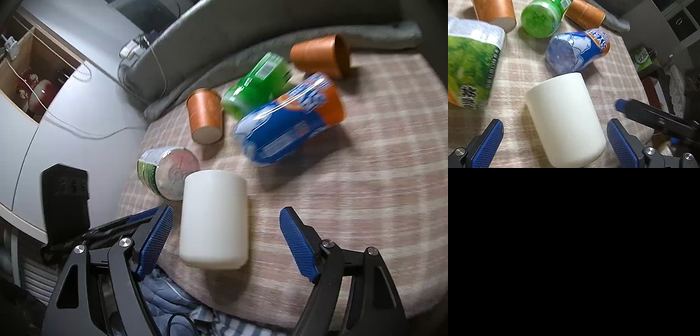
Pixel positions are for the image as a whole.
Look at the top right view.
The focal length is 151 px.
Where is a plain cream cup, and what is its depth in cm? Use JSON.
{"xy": [565, 120], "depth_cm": 13.7}
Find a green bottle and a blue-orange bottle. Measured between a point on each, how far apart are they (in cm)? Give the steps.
Green bottle: pixel (543, 17), depth ≈ 22.2 cm
Blue-orange bottle: pixel (577, 54), depth ≈ 20.7 cm
Offset in the image plane ≈ 8.0 cm
Depth offset = 22.2 - 20.7 = 1.5 cm
Distance = sqrt(offset in the image plane^2 + depth offset^2) = sqrt(8.0^2 + 1.5^2) = 8.1 cm
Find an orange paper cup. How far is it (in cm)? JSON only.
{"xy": [493, 0], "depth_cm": 17.0}
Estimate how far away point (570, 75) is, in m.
0.150
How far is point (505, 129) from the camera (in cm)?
16.2
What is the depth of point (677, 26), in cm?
146.1
